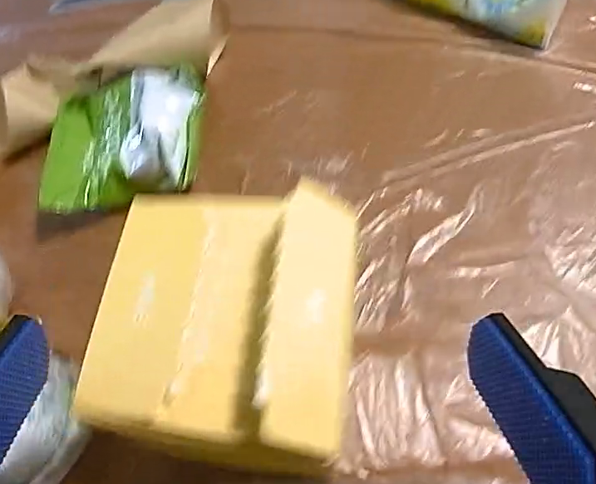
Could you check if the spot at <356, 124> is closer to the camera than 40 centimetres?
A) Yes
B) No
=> A
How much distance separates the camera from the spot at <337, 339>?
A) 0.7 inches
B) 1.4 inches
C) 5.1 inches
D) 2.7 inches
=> C
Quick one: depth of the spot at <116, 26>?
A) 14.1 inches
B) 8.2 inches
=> A
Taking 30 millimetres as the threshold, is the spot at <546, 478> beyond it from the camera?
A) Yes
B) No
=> A
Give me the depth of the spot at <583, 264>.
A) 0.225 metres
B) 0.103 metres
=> A
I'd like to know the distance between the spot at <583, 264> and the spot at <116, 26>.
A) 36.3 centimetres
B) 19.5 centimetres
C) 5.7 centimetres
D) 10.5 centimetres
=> A
